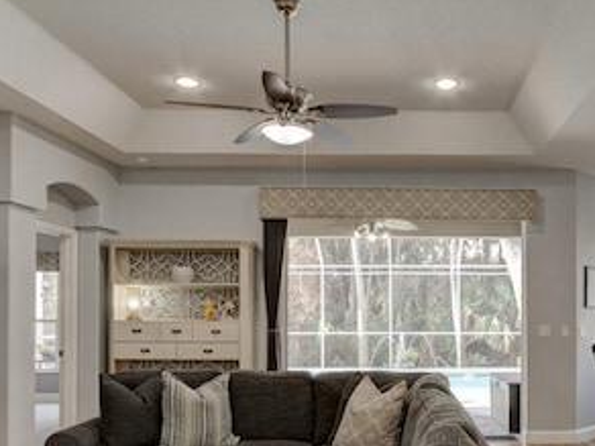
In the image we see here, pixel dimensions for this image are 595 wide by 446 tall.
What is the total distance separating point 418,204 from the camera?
603cm

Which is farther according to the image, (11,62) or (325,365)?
(325,365)

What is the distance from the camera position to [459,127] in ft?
18.2

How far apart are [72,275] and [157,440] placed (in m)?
2.87

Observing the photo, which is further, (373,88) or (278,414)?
(373,88)

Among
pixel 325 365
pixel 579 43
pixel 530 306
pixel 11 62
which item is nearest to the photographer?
pixel 579 43

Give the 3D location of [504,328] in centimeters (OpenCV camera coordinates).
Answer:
(267, 136, 793)

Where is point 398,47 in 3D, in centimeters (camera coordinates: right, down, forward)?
(67, -112, 427)

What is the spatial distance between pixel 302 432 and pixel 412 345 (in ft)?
14.4

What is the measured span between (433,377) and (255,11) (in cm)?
234

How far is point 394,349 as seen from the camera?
7.95m

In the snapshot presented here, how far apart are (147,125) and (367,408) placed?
11.8 feet

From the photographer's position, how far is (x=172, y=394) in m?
3.78

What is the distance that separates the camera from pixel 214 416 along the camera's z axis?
12.2 ft

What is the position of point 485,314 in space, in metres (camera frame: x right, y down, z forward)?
(2.41, 1.17, 7.92)

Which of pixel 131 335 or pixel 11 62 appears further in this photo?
pixel 131 335

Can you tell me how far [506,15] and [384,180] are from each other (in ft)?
8.65

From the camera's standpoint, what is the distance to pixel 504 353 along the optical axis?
7.91 m

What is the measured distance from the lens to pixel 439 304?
7935mm

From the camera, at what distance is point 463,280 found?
7951 mm

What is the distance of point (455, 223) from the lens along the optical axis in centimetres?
605

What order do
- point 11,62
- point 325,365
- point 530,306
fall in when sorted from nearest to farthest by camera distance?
1. point 11,62
2. point 530,306
3. point 325,365

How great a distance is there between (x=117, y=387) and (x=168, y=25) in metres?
2.16
